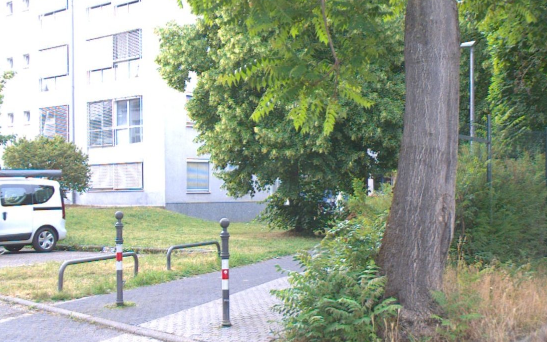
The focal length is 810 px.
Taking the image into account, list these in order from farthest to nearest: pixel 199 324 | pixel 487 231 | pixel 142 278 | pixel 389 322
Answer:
pixel 142 278
pixel 487 231
pixel 199 324
pixel 389 322

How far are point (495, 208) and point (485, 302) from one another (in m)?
2.96

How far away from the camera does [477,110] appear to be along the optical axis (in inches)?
838

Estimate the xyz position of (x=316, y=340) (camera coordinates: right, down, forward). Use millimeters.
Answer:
(357, 1350, 6725)

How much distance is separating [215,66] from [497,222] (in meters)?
16.0

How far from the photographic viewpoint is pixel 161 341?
7.72 meters

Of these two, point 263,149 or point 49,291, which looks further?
point 263,149

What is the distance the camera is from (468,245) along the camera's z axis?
354 inches

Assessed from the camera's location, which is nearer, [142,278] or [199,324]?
[199,324]

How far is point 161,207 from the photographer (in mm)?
37991

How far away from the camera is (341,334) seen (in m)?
6.55

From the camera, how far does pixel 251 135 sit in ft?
73.9

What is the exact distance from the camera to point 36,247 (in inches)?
776

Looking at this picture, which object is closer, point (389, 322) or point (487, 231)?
point (389, 322)

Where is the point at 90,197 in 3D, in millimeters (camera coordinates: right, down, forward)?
(-9439, 1289, 42034)

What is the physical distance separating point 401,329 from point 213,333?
2.11m

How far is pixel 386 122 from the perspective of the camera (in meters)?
22.7

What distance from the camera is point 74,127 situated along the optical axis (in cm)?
4290

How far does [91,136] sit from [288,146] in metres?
22.4

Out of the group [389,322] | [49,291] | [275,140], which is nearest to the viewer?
[389,322]

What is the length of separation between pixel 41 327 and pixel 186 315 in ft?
5.04

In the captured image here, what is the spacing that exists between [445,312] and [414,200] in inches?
36.2

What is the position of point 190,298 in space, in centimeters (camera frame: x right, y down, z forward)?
(-106, 156, 1037)
